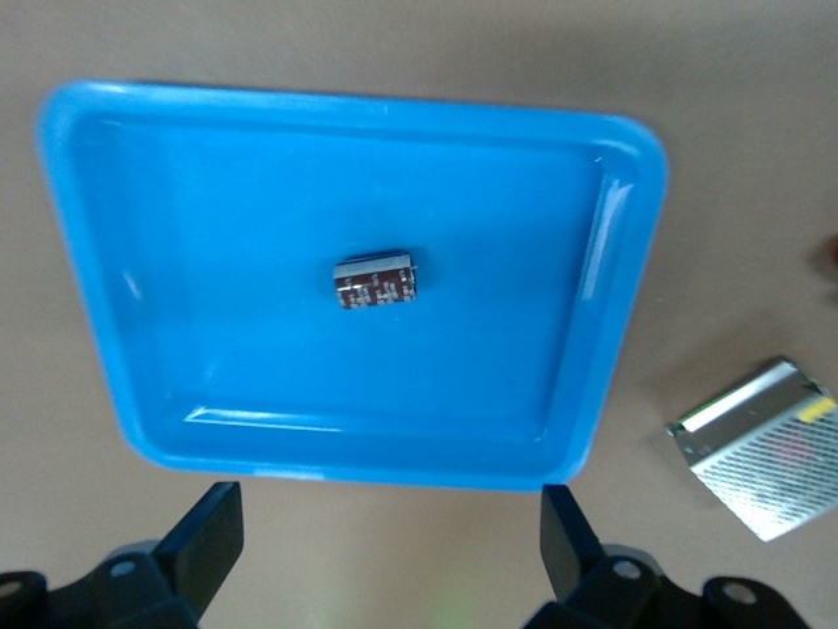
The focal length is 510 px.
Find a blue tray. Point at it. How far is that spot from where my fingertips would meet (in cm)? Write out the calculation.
Where the fingertips would meet: pixel (391, 512), depth ≈ 16.4 cm
Blue tray: pixel (214, 206), depth ≈ 30.8 cm
Ahead = object depth - fingertip depth = 30.8 - 16.4 = 14.4 cm
Right of the fingertips ≈ -11.7 cm
Down from the fingertips ≈ -13.2 cm
Straight-line distance = √(ahead² + right² + down²) = √(14.4² + (-11.7)² + (-13.2)²) = 22.8 cm
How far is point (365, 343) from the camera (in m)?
0.356
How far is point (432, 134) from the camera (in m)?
0.284
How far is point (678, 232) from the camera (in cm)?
31.6
